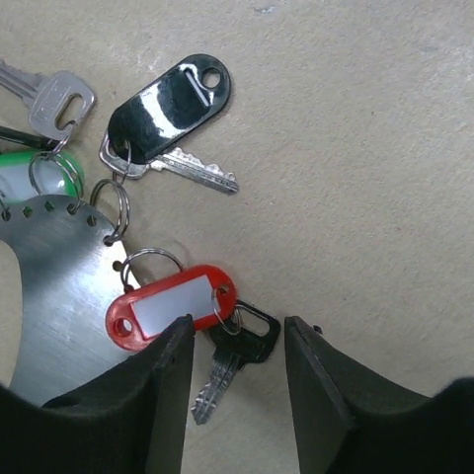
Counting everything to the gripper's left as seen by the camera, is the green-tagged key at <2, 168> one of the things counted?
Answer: yes
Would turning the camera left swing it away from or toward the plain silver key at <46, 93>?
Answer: toward
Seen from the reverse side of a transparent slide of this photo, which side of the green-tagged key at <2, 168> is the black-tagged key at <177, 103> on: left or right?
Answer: left
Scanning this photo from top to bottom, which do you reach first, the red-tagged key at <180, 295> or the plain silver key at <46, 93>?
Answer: the plain silver key
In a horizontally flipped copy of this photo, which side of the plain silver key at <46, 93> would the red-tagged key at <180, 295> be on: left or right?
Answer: left
